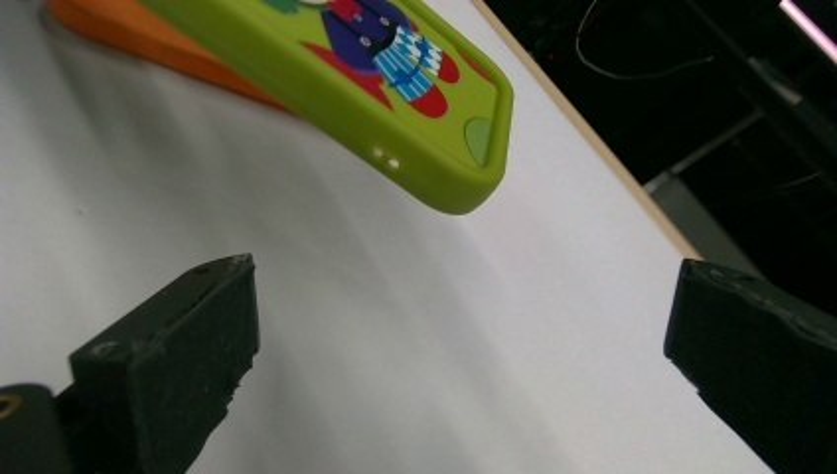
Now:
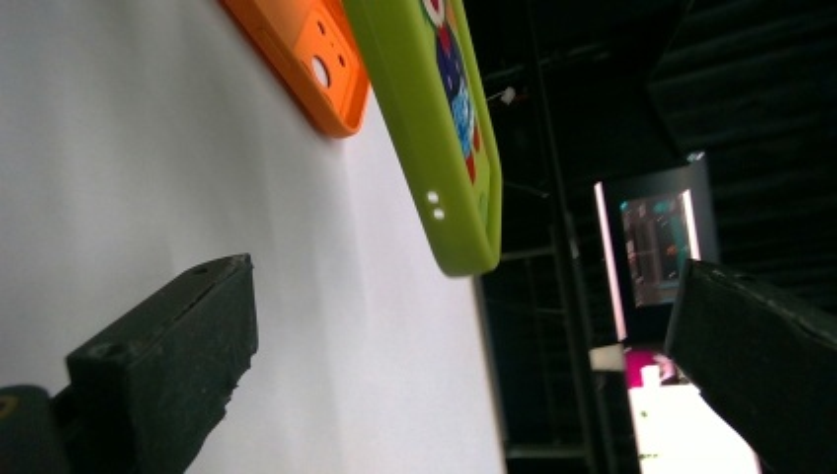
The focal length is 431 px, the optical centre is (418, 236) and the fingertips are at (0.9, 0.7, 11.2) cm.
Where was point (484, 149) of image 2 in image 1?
[475, 73]
